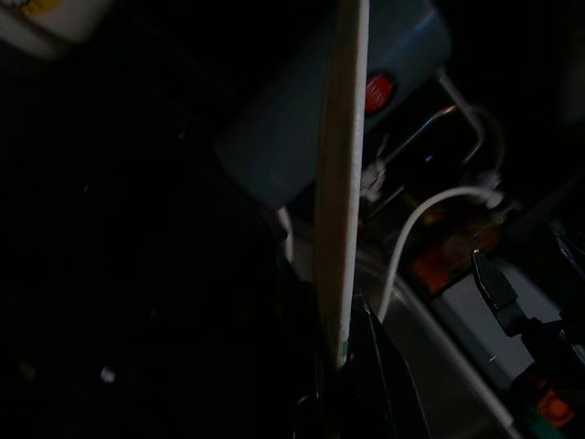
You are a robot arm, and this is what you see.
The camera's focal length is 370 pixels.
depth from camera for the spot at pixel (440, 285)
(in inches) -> around 33.7 inches
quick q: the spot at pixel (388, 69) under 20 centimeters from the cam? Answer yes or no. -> no
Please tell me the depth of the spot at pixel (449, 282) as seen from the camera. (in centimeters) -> around 85.6 centimeters
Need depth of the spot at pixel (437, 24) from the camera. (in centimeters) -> around 33.7 centimeters
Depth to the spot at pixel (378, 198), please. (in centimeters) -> around 62.8 centimeters
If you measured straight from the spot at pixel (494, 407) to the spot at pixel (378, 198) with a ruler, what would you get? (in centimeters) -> around 43.2 centimeters
